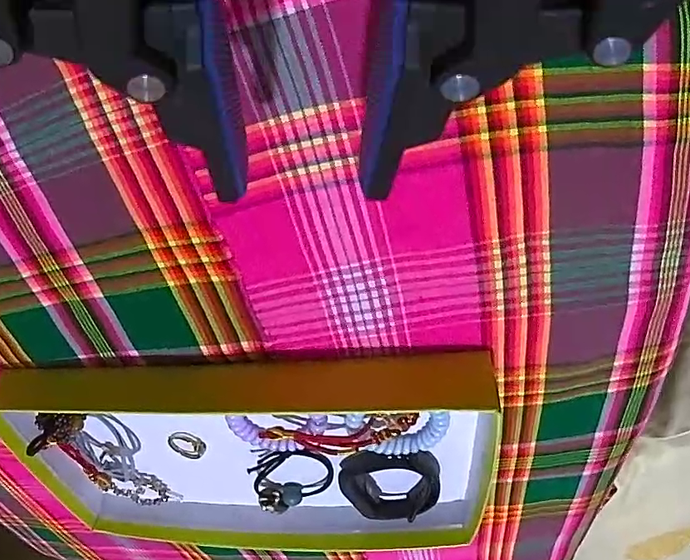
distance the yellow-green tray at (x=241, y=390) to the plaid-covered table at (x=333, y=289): 6.2 cm
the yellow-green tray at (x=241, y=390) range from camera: 22.0 cm
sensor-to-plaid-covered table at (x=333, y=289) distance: 20.9 cm
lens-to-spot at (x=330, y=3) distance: 14.0 cm
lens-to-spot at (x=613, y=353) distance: 22.2 cm
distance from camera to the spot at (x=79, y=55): 7.2 cm
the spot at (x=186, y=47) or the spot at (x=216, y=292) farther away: The spot at (x=216, y=292)
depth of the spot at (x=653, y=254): 18.6 cm
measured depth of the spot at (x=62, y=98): 15.9 cm
